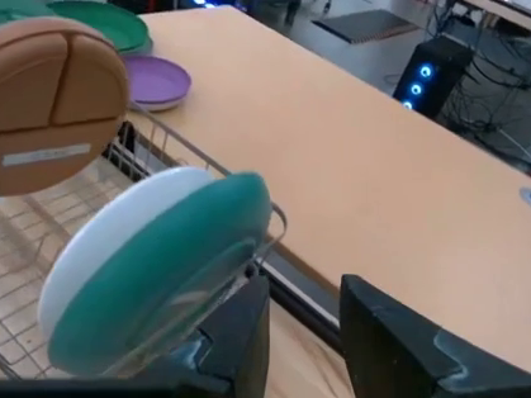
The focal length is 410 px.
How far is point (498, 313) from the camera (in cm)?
67.1
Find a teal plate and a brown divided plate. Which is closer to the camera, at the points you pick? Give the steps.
Teal plate: at (152, 292), depth ≈ 29.2 cm
Brown divided plate: at (9, 134), depth ≈ 33.3 cm
Depths: 29.2 < 33.3
Closer: teal plate
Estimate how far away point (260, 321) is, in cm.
7.9
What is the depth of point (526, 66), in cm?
275.9
